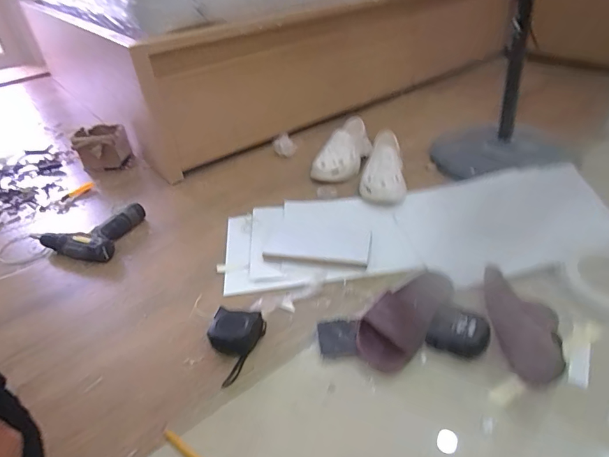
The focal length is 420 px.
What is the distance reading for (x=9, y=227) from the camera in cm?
109.5

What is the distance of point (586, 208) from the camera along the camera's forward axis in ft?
2.81

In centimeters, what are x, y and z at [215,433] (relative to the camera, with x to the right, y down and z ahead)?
(-12.7, 29.1, 59.2)

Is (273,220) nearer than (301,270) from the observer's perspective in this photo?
No

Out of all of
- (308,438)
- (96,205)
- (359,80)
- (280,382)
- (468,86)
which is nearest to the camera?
(308,438)

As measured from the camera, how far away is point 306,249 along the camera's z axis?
89.6cm

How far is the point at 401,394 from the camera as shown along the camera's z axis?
0.62 m

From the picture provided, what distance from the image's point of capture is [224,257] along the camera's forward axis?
0.91 meters

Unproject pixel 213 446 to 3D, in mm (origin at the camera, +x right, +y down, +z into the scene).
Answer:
(-126, 300, 575)

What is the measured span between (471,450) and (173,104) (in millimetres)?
1029

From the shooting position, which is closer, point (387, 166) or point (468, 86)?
point (387, 166)

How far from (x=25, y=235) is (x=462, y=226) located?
106.9cm

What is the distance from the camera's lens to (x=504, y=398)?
0.60 metres

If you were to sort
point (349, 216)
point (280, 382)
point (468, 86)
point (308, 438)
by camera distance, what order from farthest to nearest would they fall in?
point (468, 86) → point (349, 216) → point (280, 382) → point (308, 438)

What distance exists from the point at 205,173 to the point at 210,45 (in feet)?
1.13

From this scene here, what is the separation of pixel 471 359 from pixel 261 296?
381 mm

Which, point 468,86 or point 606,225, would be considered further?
point 468,86

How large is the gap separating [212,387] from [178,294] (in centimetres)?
23.6

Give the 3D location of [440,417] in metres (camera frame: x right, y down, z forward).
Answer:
(0.192, 0.267, 0.586)

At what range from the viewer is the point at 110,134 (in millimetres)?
1264

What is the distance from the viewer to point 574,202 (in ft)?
2.85

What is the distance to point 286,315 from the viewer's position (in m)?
0.77

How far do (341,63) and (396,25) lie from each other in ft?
0.72
